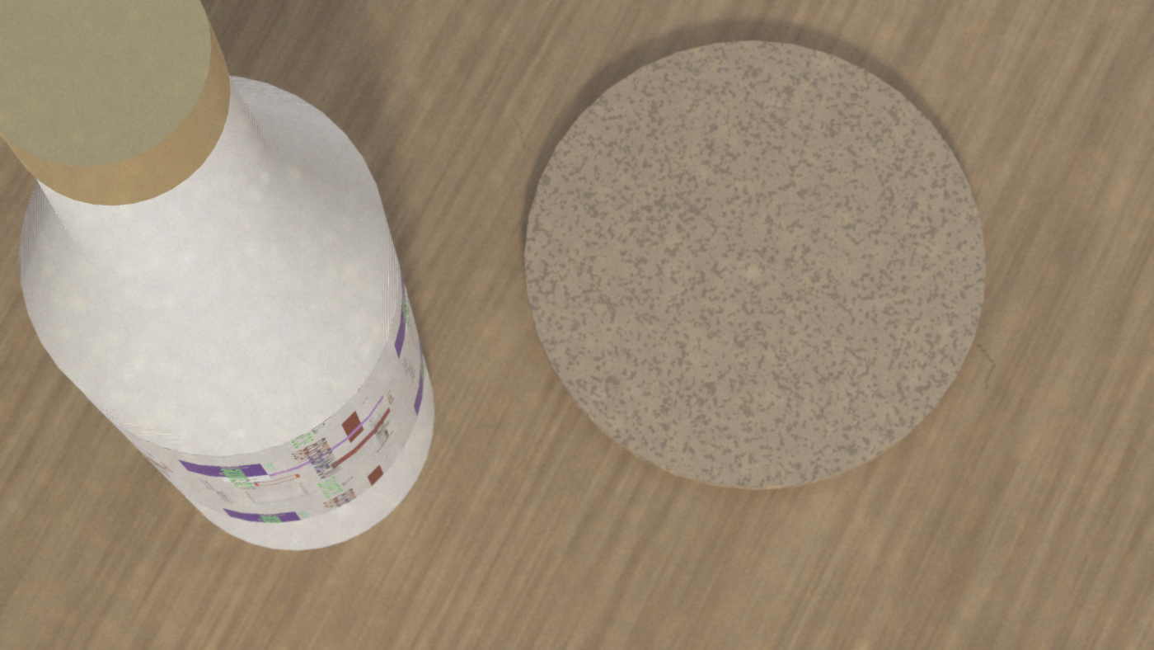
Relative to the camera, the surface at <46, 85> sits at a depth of 28.8 cm.
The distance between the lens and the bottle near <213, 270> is 33.9 cm.
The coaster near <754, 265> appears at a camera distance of 51.8 cm.
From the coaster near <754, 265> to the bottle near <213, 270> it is 20.2 cm.
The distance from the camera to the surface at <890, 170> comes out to 52.4 cm.
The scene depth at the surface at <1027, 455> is 51.3 cm.
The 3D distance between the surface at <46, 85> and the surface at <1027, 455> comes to 28.4 cm.
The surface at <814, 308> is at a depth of 51.6 cm.
